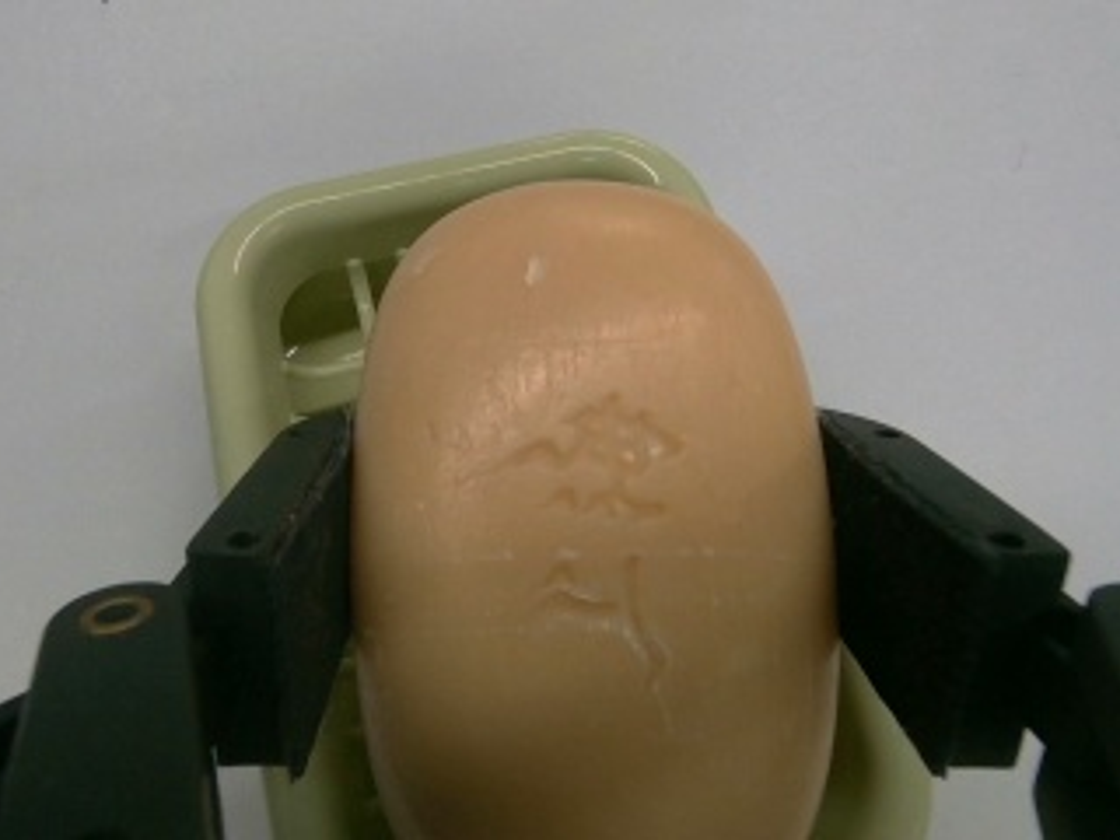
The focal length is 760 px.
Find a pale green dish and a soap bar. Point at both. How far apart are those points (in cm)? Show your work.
Pale green dish: at (299, 264), depth ≈ 12.4 cm
Soap bar: at (593, 561), depth ≈ 7.4 cm
Gap across the image ≈ 5.8 cm
Depth gap = 12.4 - 7.4 = 5.0 cm
Straight-line distance = sqrt(gap across the image^2 + depth gap^2) = sqrt(5.8^2 + 5.0^2) = 7.7 cm
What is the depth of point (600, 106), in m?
0.166
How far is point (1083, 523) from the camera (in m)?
0.138
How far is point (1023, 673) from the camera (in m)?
0.068
